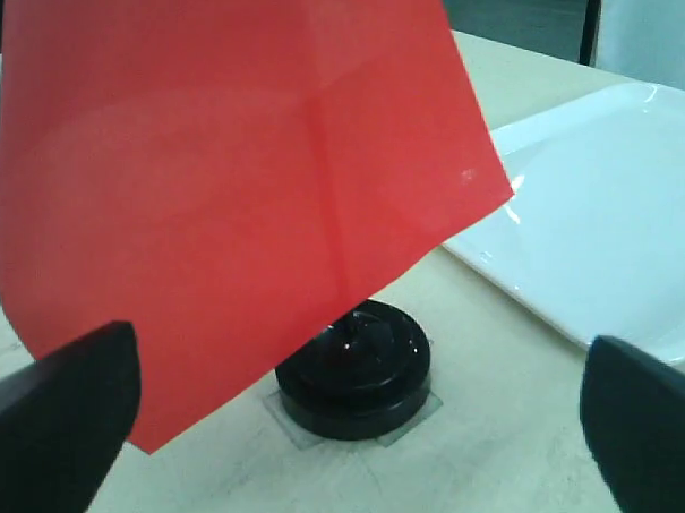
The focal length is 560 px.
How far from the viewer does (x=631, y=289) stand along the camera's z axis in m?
0.275

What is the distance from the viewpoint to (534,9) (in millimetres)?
3323

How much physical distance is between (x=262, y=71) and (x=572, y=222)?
0.239 meters

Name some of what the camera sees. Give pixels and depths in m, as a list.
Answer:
- tray (599,217): 0.323 m
- flag (238,172): 0.147 m

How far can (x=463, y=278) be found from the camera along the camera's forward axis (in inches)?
11.40

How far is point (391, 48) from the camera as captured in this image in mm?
149

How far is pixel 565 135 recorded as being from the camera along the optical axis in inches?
15.87

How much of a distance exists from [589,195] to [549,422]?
295mm

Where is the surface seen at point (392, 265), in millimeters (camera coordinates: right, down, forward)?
(16, 3, 178)

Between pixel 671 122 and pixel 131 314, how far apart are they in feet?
1.348

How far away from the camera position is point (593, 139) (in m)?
0.395

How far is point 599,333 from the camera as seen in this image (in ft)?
0.823

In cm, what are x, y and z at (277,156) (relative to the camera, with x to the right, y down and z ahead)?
(-1.7, -2.7, 14.9)

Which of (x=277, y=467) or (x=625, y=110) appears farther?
(x=625, y=110)

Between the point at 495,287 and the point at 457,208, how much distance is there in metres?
0.114

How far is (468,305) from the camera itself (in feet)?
0.898

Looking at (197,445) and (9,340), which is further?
(9,340)
